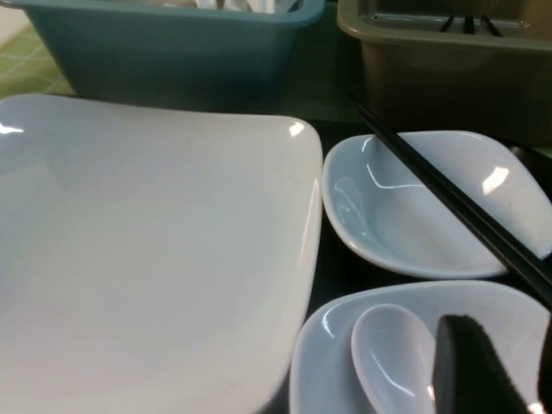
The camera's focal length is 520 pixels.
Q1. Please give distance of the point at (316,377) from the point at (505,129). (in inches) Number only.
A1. 9.8

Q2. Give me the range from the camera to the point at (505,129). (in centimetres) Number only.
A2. 37.7

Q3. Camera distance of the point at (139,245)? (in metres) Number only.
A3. 0.314

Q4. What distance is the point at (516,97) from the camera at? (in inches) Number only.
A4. 13.8

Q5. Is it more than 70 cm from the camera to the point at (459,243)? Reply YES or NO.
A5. NO

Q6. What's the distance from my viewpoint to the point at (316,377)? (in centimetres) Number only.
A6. 23.2

